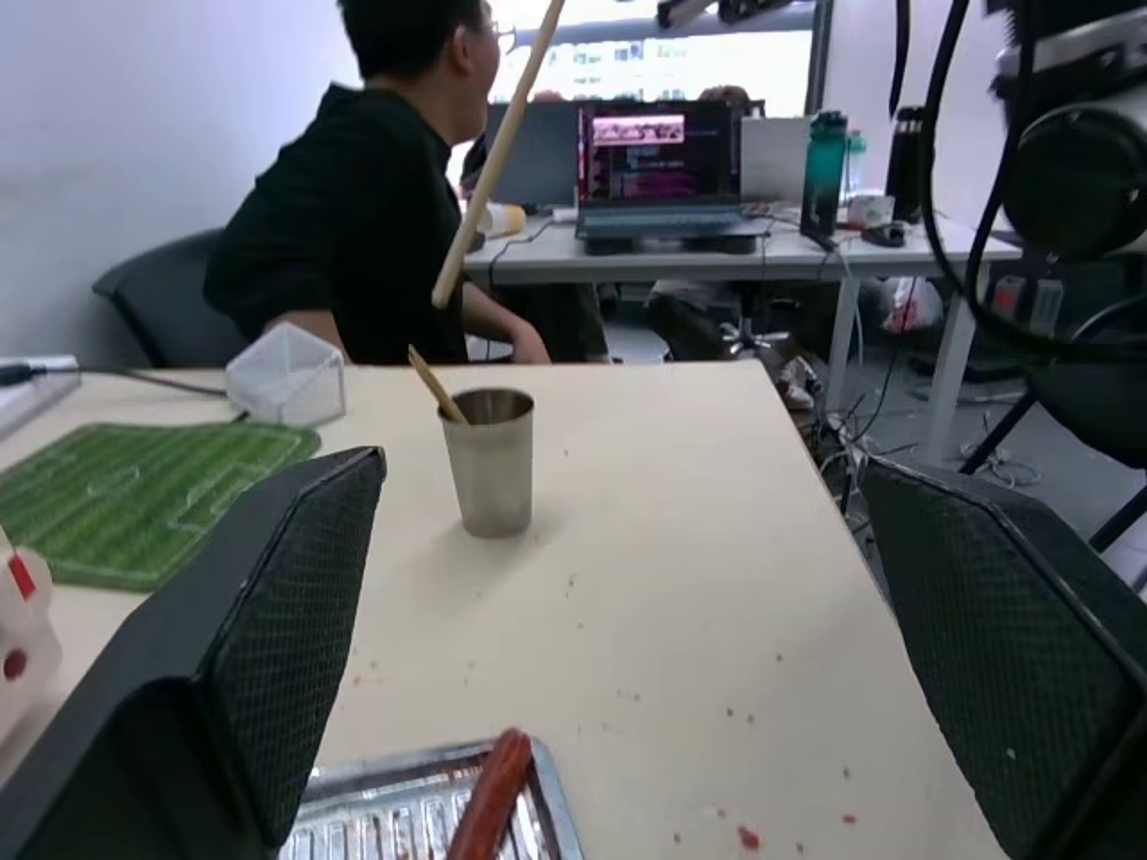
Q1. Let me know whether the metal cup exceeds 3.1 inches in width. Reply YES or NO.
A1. NO.

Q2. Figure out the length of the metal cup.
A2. About 3.9 inches, I think.

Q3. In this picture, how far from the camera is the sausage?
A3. Its depth is about 11.2 inches.

